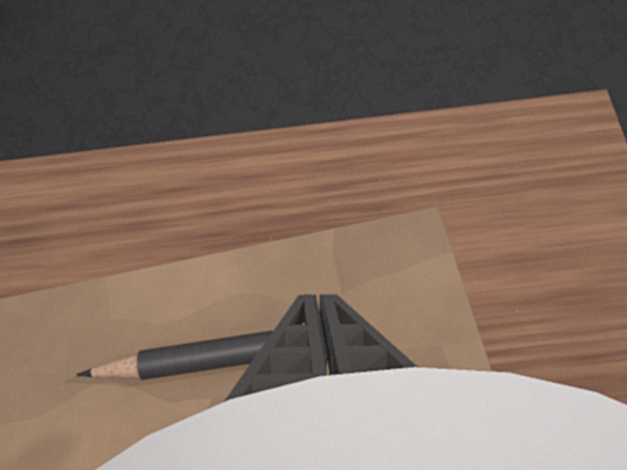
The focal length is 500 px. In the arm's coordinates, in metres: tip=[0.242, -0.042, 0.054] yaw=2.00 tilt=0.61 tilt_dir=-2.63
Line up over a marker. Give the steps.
Marker: pixel (183, 358)
Spot straight below the gripper: (317, 344)
Error right in the picture ≈ -0.066 m
Error up in the picture ≈ -0.006 m
Picture right, in the arm's axes = (cos(yaw), sin(yaw)) = (cos(2.00), sin(2.00)) = (-0.416, 0.909)
Picture up, in the arm's axes = (-sin(yaw), cos(yaw)) = (-0.909, -0.416)
Move = error right × picture right + error up × picture up = -0.066 × (-0.416, 0.909) + (-0.006) × (-0.909, -0.416) = (0.033, -0.057) m
Target = tip + move = (0.242, -0.042) + (0.033, -0.057) = (0.275, -0.099) m
Distance to move = √(0.033² + (-0.057)²) = 0.066 m
Lined up to begin with (within 0.02 m)? 0.066 ≥ 0.02, so no
